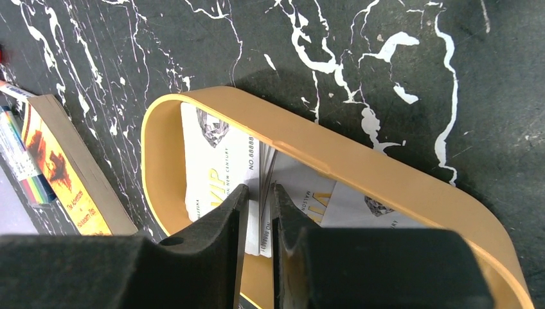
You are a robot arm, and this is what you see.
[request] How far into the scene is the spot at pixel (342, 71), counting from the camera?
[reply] Maybe 5.1 in.
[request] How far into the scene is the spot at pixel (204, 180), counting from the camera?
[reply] Maybe 6.5 in.
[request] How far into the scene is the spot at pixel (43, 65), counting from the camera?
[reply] Maybe 11.4 in.
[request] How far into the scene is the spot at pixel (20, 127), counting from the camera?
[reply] Maybe 14.8 in.
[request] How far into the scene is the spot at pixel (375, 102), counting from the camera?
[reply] Maybe 5.0 in.
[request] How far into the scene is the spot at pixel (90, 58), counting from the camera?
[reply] Maybe 9.4 in.
